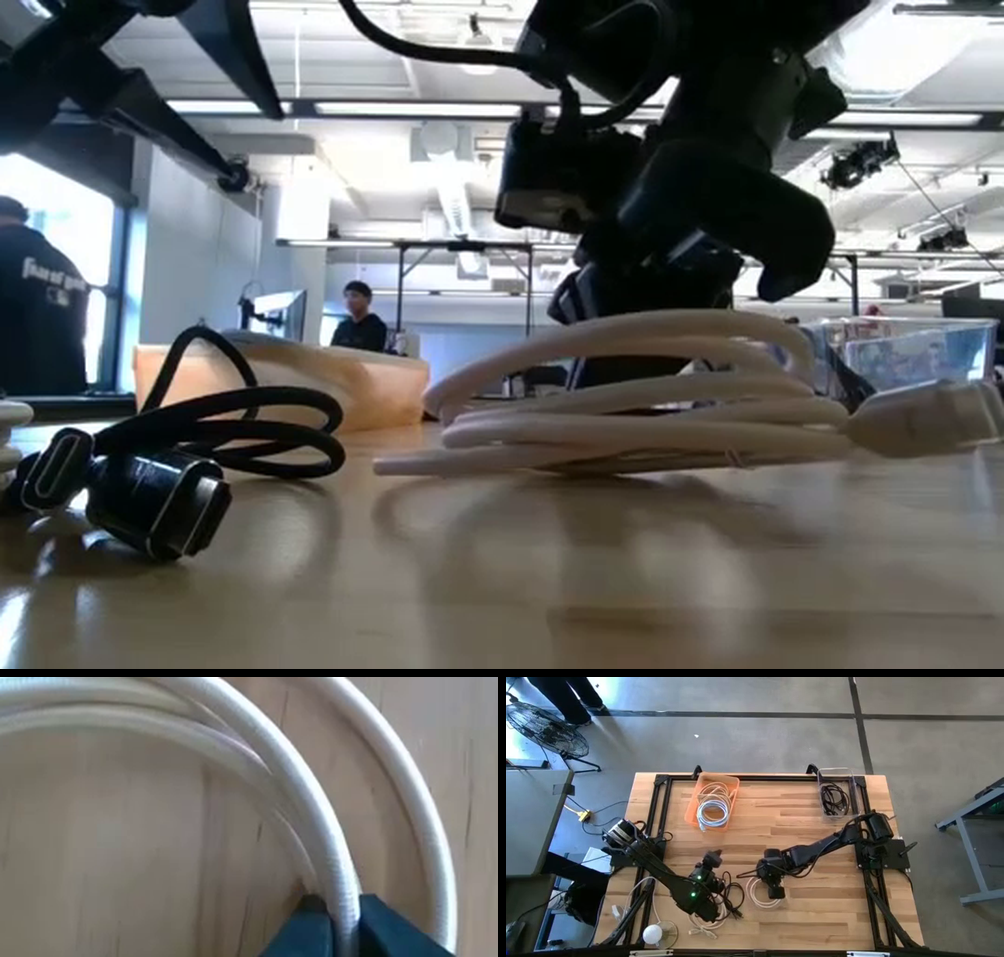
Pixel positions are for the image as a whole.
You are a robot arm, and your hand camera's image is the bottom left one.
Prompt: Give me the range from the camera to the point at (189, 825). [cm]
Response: Maybe 11.7 centimeters.

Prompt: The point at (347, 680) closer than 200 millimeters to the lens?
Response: yes

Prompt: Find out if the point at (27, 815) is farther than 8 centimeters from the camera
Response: yes

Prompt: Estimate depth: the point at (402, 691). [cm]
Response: 11.3 centimeters or so.

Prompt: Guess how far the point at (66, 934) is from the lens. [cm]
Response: Approximately 11.9 centimeters.

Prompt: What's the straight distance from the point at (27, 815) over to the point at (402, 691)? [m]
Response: Estimated: 0.094 meters.

